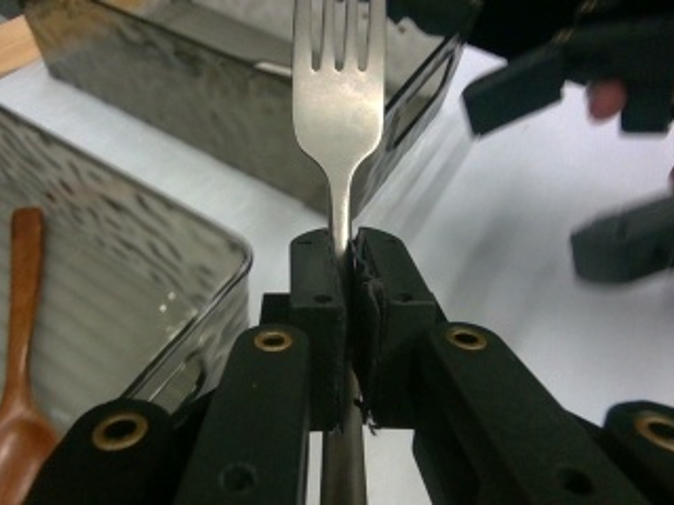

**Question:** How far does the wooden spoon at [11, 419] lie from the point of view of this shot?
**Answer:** It's 16.6 centimeters away.

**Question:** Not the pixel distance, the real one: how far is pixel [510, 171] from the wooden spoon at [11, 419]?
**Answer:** Estimated: 30.8 centimeters.

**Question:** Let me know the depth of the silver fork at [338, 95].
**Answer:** The depth is 11.3 centimeters.

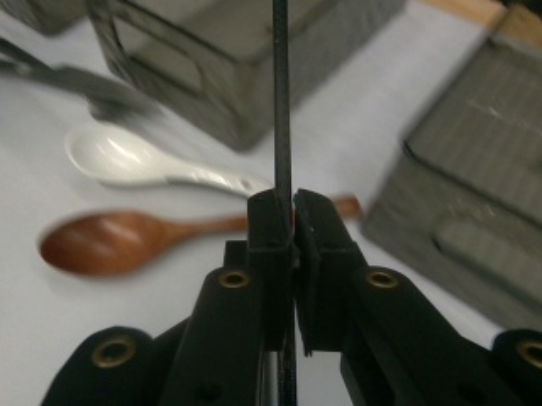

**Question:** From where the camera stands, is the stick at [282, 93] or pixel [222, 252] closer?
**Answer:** The stick at [282, 93] is nearer the lens.

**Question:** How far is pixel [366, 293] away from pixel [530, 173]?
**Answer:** About 25.2 centimeters apart.

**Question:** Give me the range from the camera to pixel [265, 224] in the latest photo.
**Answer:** I'd say 8.7 centimeters.

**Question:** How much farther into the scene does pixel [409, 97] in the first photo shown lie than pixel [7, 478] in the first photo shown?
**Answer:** By about 8.9 centimeters.

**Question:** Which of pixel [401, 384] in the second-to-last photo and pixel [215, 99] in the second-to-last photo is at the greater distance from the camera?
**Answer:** Pixel [215, 99] in the second-to-last photo is the farther one.

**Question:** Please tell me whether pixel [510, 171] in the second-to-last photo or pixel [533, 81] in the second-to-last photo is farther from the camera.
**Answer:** Pixel [510, 171] in the second-to-last photo lies farther out.

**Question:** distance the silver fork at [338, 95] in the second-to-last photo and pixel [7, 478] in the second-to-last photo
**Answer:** Straight line: 17.2 centimeters.

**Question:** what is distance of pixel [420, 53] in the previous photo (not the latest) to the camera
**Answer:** Roughly 33.2 centimeters from the viewpoint.

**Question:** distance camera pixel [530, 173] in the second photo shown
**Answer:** It's about 25.9 centimeters away.

